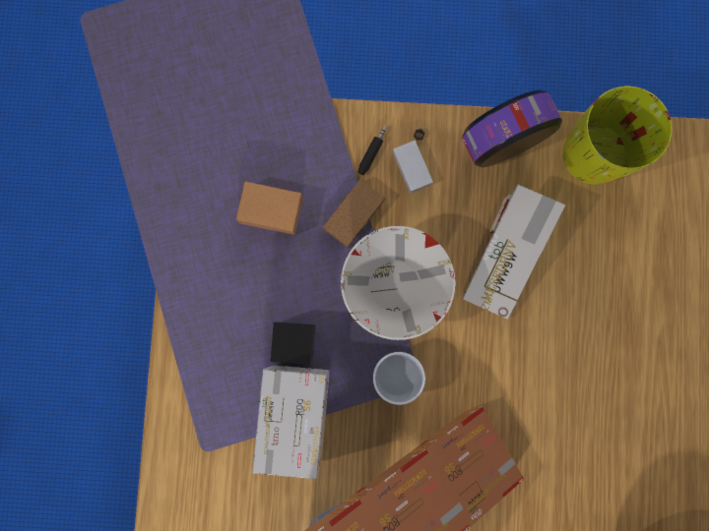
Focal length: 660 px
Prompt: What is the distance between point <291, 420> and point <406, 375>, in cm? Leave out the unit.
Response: 12.3

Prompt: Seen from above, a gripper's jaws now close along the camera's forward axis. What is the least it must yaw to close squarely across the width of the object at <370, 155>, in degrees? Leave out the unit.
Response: 63

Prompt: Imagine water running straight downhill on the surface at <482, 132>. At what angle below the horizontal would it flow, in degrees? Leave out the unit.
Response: 52

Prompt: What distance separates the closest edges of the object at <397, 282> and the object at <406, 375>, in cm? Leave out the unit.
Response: 1.5

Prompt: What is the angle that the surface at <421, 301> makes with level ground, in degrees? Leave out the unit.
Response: 57

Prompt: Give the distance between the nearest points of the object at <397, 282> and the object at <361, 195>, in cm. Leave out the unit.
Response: 2.3

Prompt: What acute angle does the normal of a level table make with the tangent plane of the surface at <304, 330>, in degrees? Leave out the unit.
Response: 90

